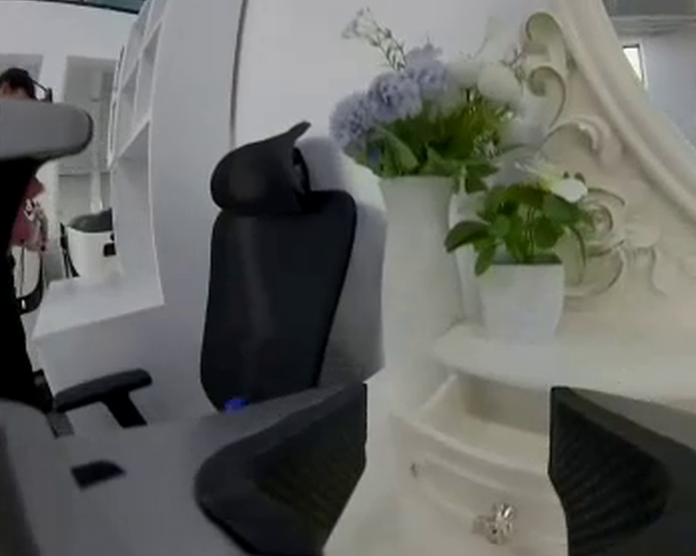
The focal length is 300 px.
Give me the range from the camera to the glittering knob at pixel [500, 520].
12.8 centimetres
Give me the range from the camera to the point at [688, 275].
16.1 centimetres
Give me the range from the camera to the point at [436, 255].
28.1 centimetres
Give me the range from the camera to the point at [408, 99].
20.0 centimetres
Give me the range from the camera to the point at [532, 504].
11.8 centimetres
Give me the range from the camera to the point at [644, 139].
15.9 centimetres
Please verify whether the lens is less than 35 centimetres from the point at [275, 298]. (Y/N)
N
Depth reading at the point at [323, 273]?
49.7 centimetres
